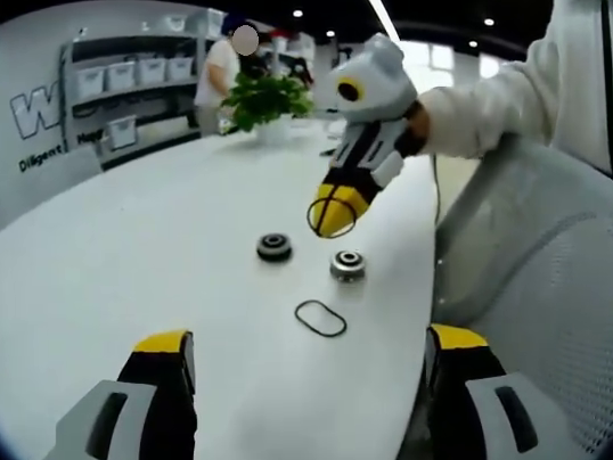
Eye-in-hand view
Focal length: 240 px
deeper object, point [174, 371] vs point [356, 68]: Point [356, 68].
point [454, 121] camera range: 22.0 cm.
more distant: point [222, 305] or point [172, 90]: Point [172, 90].
